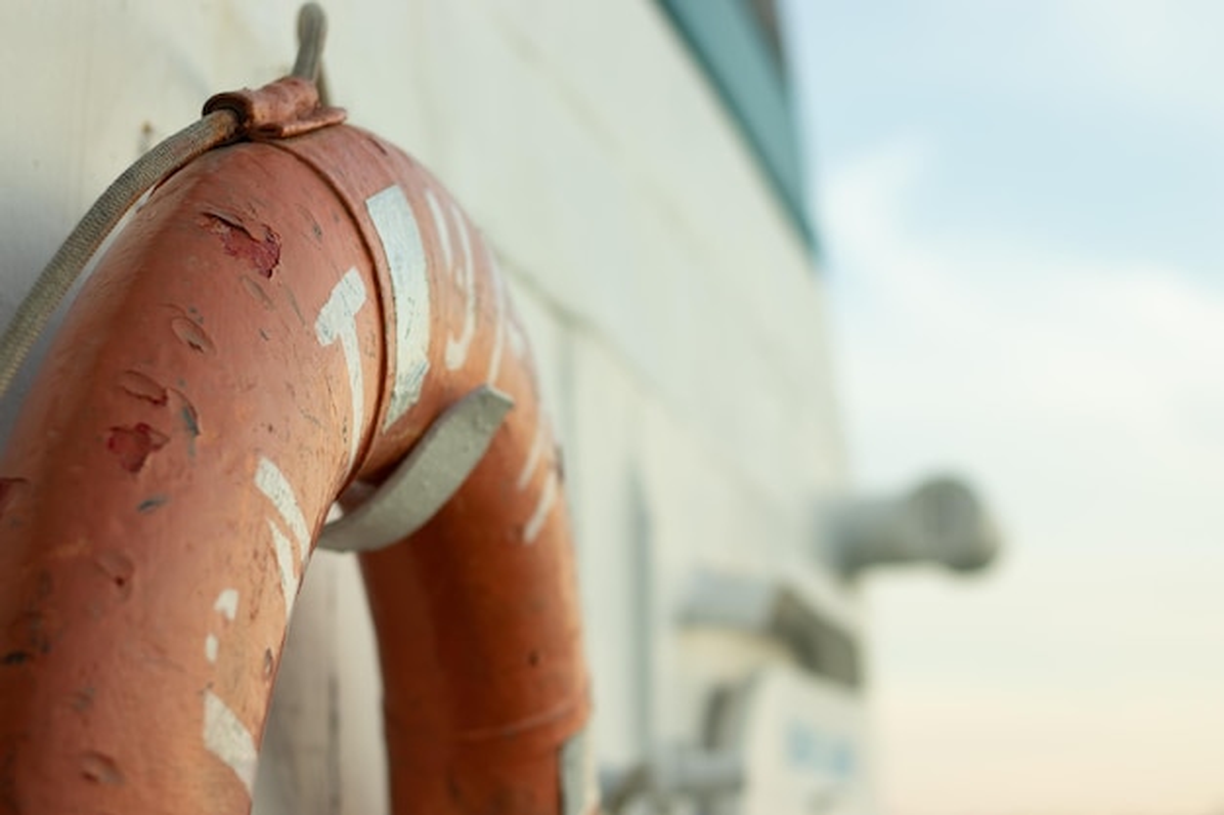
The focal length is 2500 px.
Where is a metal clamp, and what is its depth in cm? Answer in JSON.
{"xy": [423, 475], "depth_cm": 101.6}
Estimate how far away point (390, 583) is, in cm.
108.9
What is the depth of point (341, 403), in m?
0.913
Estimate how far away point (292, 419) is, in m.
0.871
